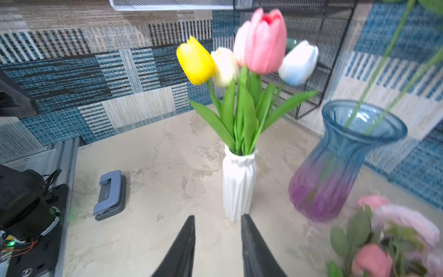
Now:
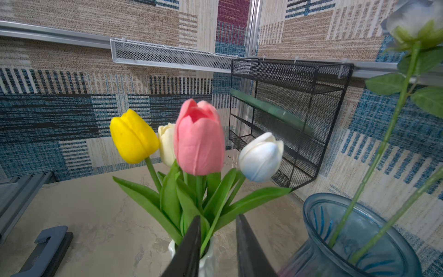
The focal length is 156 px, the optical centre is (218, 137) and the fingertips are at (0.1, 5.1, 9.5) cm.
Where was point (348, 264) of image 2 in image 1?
[358, 135]
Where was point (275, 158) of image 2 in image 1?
[312, 60]
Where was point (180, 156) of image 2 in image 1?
[255, 57]
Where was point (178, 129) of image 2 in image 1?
[255, 33]
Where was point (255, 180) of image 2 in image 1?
[293, 84]
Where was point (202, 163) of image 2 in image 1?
[273, 59]
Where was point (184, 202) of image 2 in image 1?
[248, 102]
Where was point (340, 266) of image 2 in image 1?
[353, 138]
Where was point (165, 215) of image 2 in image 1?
[223, 124]
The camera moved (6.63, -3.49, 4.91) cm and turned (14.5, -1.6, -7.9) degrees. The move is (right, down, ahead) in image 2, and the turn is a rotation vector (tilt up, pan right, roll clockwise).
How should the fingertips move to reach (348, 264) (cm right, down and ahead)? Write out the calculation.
Same point in image 1: (358, 135)
Lens distortion: small, but non-square pixels can throw off triangulation
Estimated depth ≈ 14.2 cm
Right of the camera ≈ 11.9 cm
Down from the camera ≈ 10.8 cm
Offset = (right, down, depth) - fingertips = (11.9, 10.8, 14.2) - (0.1, 5.1, 9.5) = (11.8, 5.7, 4.7) cm
Is that point where the fingertips would close? no
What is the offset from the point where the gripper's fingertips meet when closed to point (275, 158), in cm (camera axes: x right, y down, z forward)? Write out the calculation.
Same point in image 1: (312, 60)
Lens distortion: small
With the camera's turn undone = (312, 60) rotated by (-14.5, 1.6, 7.9) degrees = (317, 116)
Parallax in x = 317 - 275 = 42 px
Pixels from centre = 317 - 218 = 99 px
Depth = (focal length * move right - pixels from centre * move ahead) / parallax = (156 * 6.63 - 99 * 4.91) / 42 = (1034.28 - 486.09) / 42 = 548.19 / 42 = 13.1 cm
Right of the camera ≈ 4.8 cm
Down from the camera ≈ 1.6 cm
Offset = (right, down, depth) - fingertips = (4.8, 1.6, 13.1) - (0.1, 5.1, 9.5) = (4.7, -3.5, 3.6) cm
Is that point where the fingertips would close? no
